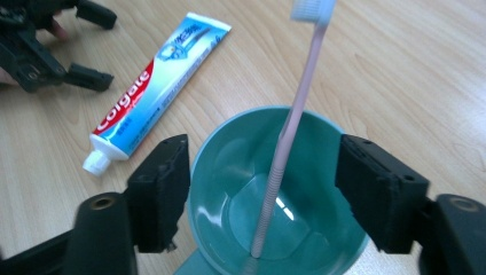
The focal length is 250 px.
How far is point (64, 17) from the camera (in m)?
0.329
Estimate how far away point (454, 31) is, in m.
0.273
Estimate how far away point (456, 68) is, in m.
0.254
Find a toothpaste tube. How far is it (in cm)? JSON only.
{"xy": [117, 135], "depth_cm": 21.4}
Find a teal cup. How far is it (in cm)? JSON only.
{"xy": [235, 143], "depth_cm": 15.7}
